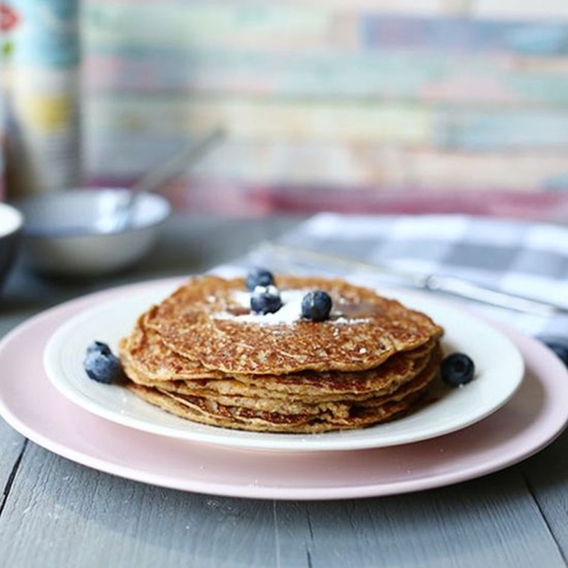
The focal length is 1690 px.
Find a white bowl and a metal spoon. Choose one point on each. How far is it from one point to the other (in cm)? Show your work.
White bowl: at (89, 230), depth ≈ 113.8 cm
Metal spoon: at (157, 180), depth ≈ 117.6 cm
Offset in the image plane ≈ 5.6 cm
Depth offset = 117.6 - 113.8 = 3.8 cm
Total distance = √(offset in the image plane² + depth offset²) = √(5.6² + 3.8²) = 6.8 cm
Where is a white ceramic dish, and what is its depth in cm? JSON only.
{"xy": [404, 430], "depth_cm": 74.9}
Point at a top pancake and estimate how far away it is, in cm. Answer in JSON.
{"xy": [284, 332], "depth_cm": 79.2}
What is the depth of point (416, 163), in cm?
129.8
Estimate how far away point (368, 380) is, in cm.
76.4
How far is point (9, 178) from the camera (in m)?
1.152
